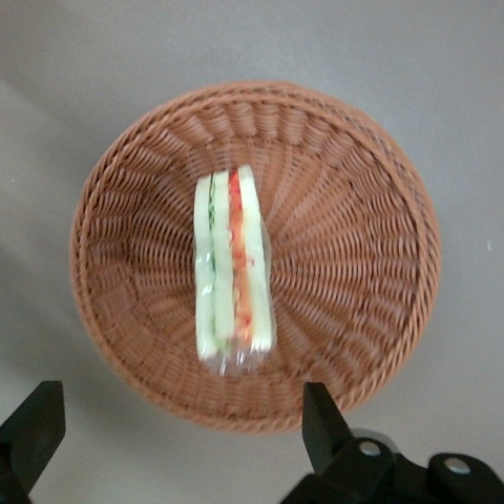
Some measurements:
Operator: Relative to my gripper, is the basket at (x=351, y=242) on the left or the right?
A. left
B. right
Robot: B.
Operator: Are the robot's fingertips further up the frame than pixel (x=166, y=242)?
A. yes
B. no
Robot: B.
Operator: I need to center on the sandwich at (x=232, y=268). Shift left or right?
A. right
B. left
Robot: A.
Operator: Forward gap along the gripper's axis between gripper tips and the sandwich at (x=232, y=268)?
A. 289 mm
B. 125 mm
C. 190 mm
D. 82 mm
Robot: B.
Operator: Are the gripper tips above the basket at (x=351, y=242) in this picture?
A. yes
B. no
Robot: B.
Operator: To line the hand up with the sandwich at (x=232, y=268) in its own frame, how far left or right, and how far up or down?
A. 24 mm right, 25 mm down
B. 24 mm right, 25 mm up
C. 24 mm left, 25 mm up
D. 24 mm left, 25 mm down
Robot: B.
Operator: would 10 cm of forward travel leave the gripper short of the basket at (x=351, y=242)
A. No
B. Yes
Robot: B.
